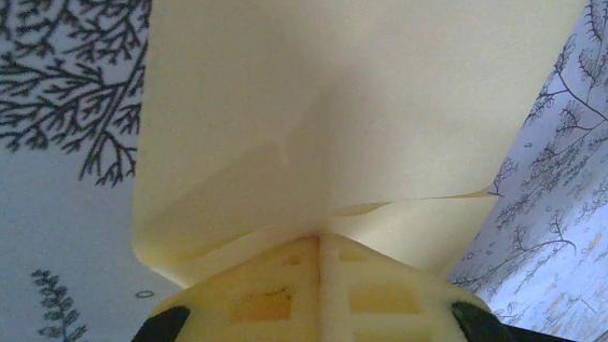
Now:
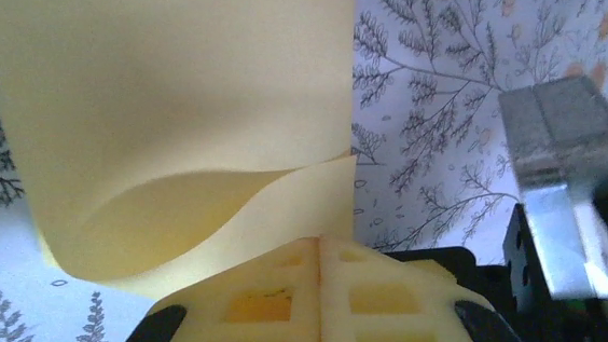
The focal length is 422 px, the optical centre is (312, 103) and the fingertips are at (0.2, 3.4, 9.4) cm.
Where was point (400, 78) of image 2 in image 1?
[559, 102]
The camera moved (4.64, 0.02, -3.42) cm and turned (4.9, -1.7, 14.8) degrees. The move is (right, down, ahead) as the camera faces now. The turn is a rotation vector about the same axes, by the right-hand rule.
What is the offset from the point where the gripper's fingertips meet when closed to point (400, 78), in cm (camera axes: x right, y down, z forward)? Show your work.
Match in image 1: (559, 102)
Lens distortion: small
With the camera's turn undone = (559, 102) rotated by (-4.9, 1.7, -14.8) degrees = (571, 72)
Parallax in x = 571 - 400 = 171 px
Pixels from centre = 571 - 312 = 259 px
Depth = (focal length × move right - pixels from centre × move ahead) / parallax = (422 × 4.64 - 259 × (-3.42)) / 171 = (1958.08 - (-885.78)) / 171 = 2843.86 / 171 = 16.6 cm
Right of the camera = (x - centre x) × depth / focal length = (400 - 312) × 16.6 / 422 = 3.5 cm
Down from the camera = (y - centre y) × depth / focal length = (78 - 103) × 16.6 / 422 = -1.0 cm
From the fingertips = (right, down, depth) - fingertips = (3.5, -1.0, 16.6) - (0.2, 3.4, 9.4) = (3.3, -4.4, 7.2) cm
Between the fingers? no
